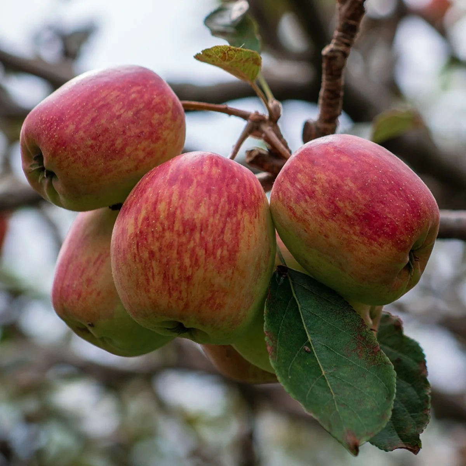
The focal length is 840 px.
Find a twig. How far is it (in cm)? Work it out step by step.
Location: (216, 108)
Edge pixels: (181, 103), (250, 114)
Apparent size = √((250 − 181)² + (114 − 103)²) = 70 px
Physical size ≈ 3.2 cm
Depth = focal length × physical size ÷ apparent size = 840 × 3.2 ÷ 70 = 38.4 cm
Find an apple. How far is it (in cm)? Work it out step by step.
Location: (195, 248)
Edge pixels: (189, 338), (200, 152)
Apparent size = √((200 − 189)² + (338 − 152)²) = 186 px
Physical size ≈ 7.1 cm
Depth = focal length × physical size ÷ apparent size = 840 × 7.1 ÷ 186 = 32.1 cm
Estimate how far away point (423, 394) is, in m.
0.357
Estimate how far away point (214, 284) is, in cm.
31.1
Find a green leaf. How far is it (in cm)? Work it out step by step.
Location: (327, 358)
Edge pixels: (275, 271), (373, 435)
Apparent size = √((373 − 275)² + (435 − 271)²) = 191 px
Physical size ≈ 7.1 cm
Depth = focal length × physical size ÷ apparent size = 840 × 7.1 ÷ 191 = 31.2 cm
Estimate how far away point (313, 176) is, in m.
0.323
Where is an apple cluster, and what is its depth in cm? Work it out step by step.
Location: (207, 223)
Edge pixels: (28, 181), (426, 259)
Apparent size = √((426 − 28)² + (259 − 181)²) = 406 px
Physical size ≈ 15.8 cm
Depth = focal length × physical size ÷ apparent size = 840 × 15.8 ÷ 406 = 32.7 cm
